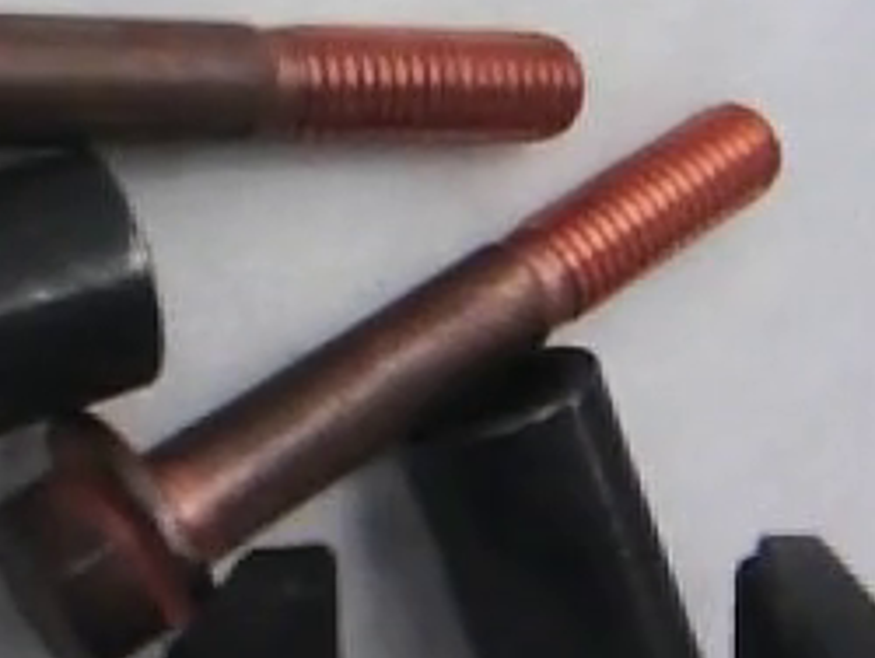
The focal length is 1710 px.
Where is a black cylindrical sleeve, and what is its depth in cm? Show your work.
Location: (561, 572)
Endpoints: (459, 622), (663, 549)
Span in pixels = √((663 - 459)² + (622 - 549)²) = 217 px
True span ≈ 1.7 cm
Distance from the camera = focal length · true span / span in pixels = 1710 · 1.7 / 217 = 13.4 cm
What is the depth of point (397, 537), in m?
0.141
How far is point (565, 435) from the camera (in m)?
0.130
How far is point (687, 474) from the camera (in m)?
0.154
